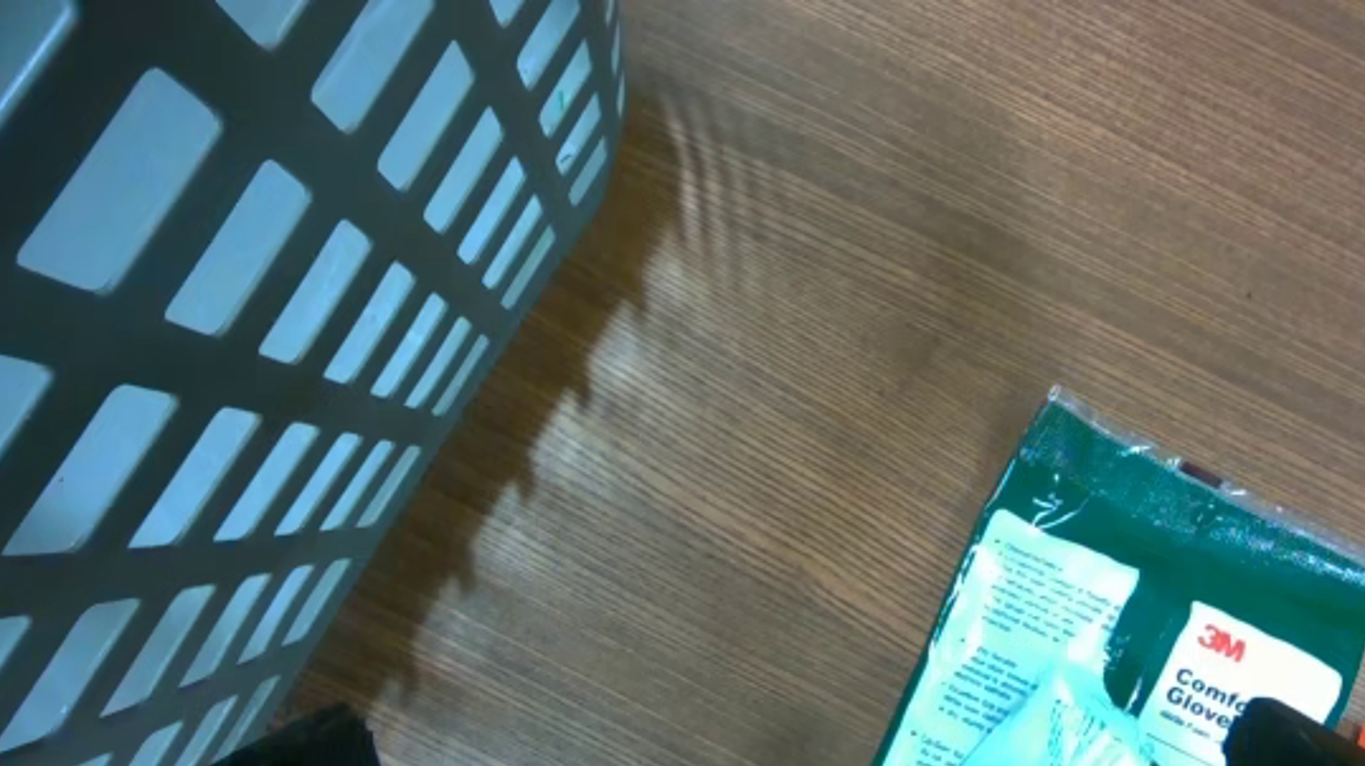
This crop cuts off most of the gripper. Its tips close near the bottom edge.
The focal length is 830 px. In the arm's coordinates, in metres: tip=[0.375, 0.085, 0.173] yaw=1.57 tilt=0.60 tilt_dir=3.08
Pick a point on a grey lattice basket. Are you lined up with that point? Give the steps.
Grey lattice basket: pixel (300, 173)
Spot straight below the gripper: (783, 634)
Error right in the image: about -0.074 m
Error up in the image: about 0.078 m
Image right, in the arm's axes = (cos(yaw), sin(yaw)) = (cos(1.57), sin(1.57)) = (0.001, 1.000)
Image up, in the arm's axes = (-sin(yaw), cos(yaw)) = (-1.000, 0.001)
Move = error right * image right + error up * image up = -0.074 * (0.001, 1.000) + 0.078 * (-1.000, 0.001) = (-0.078, -0.074) m
Goal = tip + move = (0.375, 0.085) + (-0.078, -0.074) = (0.297, 0.011) m
Distance to move = sqrt((-0.078)^2 + (-0.074)^2) = 0.108 m
Lined up (within 0.02 m)? 0.108 >= 0.02, so no
